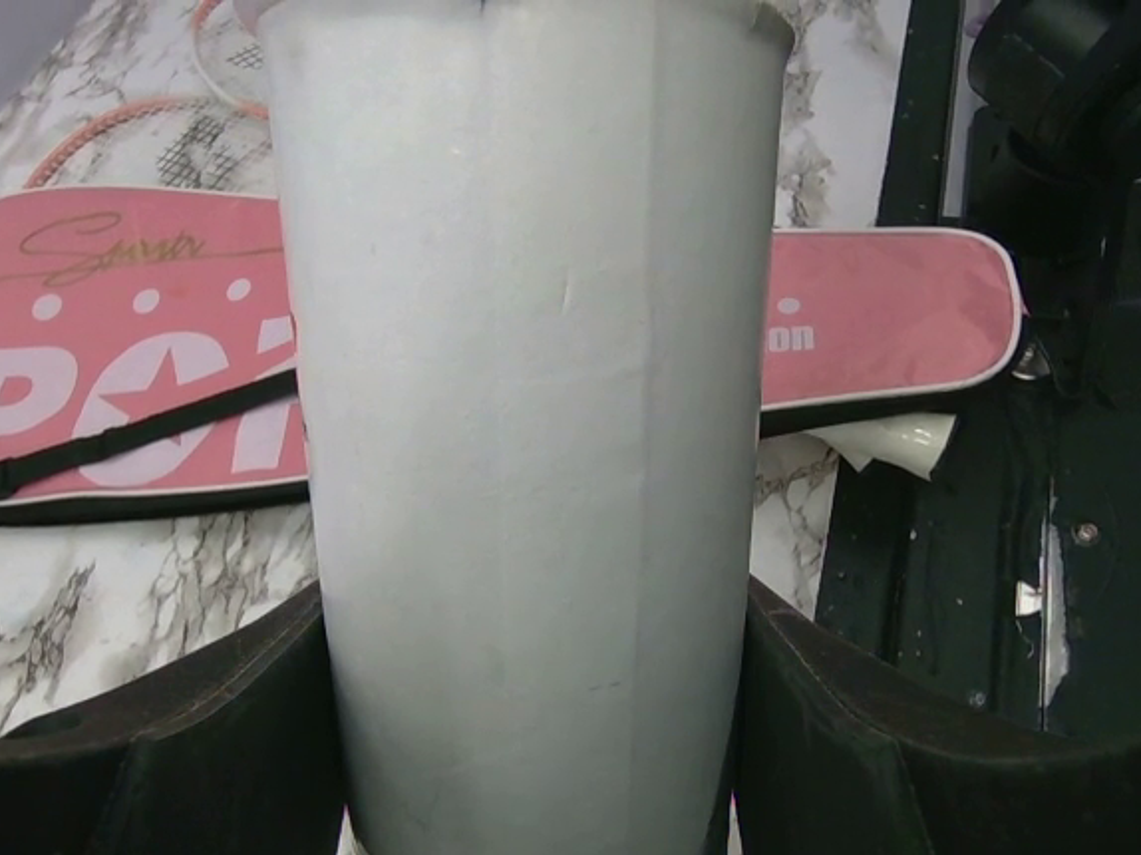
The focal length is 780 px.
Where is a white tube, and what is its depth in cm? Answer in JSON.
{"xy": [529, 183], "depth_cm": 7.4}
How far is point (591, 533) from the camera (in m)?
0.085
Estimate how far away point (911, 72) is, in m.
0.514
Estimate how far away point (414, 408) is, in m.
0.082
